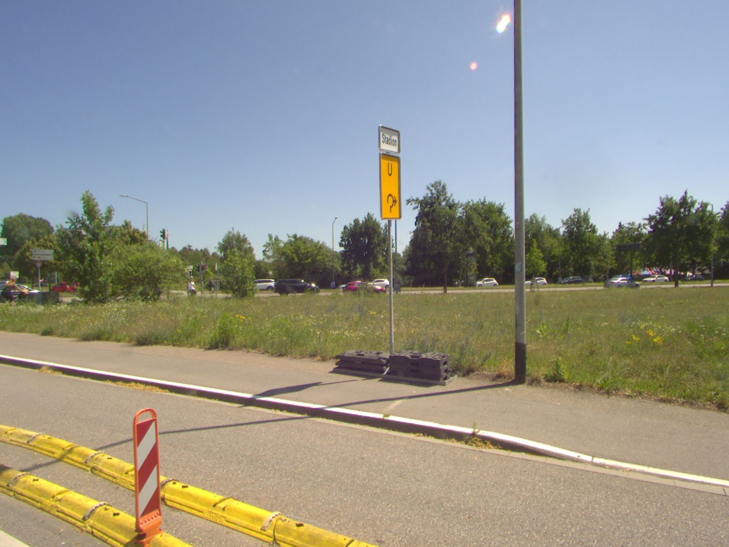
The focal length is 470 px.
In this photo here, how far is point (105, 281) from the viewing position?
80.5 feet

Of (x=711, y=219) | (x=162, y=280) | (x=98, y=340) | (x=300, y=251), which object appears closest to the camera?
(x=98, y=340)

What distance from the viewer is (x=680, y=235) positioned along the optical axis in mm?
52762

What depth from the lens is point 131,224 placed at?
2857 inches

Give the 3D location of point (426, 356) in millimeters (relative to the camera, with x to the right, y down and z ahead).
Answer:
(875, 1135, 6681)

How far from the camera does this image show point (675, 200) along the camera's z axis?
2159 inches

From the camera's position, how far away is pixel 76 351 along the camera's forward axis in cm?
984

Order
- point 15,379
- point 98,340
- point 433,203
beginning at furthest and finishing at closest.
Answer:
1. point 433,203
2. point 98,340
3. point 15,379

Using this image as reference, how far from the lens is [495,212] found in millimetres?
73481

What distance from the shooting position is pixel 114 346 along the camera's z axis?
10.5 metres

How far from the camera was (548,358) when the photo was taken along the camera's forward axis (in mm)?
7099

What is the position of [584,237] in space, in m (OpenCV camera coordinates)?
(37.03, -5.87, 79.57)

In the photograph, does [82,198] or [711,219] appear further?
[711,219]

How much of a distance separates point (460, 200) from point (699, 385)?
41.0 meters

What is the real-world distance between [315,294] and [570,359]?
89.6 ft

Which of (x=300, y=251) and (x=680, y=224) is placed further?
(x=300, y=251)

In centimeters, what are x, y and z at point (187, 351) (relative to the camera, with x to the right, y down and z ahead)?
(-365, 154, 966)

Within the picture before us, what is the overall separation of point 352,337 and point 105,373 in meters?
4.42

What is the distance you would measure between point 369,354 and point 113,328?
25.9 ft

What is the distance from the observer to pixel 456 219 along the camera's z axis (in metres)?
45.0

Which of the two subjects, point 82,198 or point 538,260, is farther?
point 538,260

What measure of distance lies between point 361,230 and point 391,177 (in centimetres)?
6127

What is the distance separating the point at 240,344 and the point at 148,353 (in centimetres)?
186
